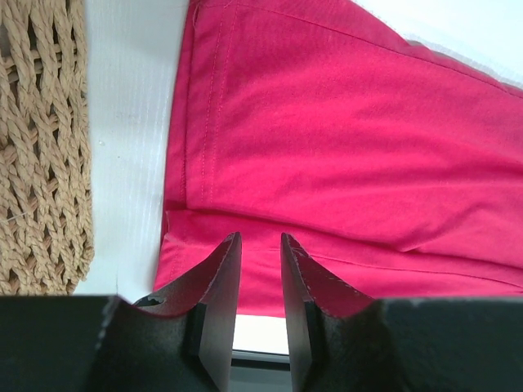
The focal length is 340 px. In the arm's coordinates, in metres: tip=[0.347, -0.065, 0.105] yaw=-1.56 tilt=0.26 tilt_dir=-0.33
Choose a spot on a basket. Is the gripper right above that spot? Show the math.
Basket: at (41, 147)
Where the gripper would land: (249, 144)
Gap right in the picture ≈ -0.104 m
Gap up in the picture ≈ 0.027 m
Picture right, in the arm's axes = (cos(yaw), sin(yaw)) = (cos(-1.56), sin(-1.56)) = (0.011, -1.000)
Picture up, in the arm's axes = (-sin(yaw), cos(yaw)) = (1.000, 0.011)
Move = gap right × picture right + gap up × picture up = -0.104 × (0.011, -1.000) + 0.027 × (1.000, 0.011) = (0.026, 0.104) m
Target = tip + move = (0.347, -0.065) + (0.026, 0.104) = (0.373, 0.039) m
Distance to move = √(0.026² + 0.104²) = 0.107 m
Lined up (within 0.02 m)? 0.107 ≥ 0.02, so no
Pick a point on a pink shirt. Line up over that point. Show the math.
Pink shirt: at (343, 147)
Where the gripper would land: (249, 144)
Gap right in the picture ≈ 0.064 m
Gap up in the picture ≈ -0.005 m
Picture right, in the arm's axes = (cos(yaw), sin(yaw)) = (cos(-1.56), sin(-1.56)) = (0.011, -1.000)
Picture up, in the arm's axes = (-sin(yaw), cos(yaw)) = (1.000, 0.011)
Move = gap right × picture right + gap up × picture up = 0.064 × (0.011, -1.000) + (-0.005) × (1.000, 0.011) = (-0.004, -0.064) m
Target = tip + move = (0.347, -0.065) + (-0.004, -0.064) = (0.343, -0.129) m
Distance to move = √((-0.004)² + (-0.064)²) = 0.064 m
Lined up before the move (within 0.02 m)? 0.064 ≥ 0.02, so no
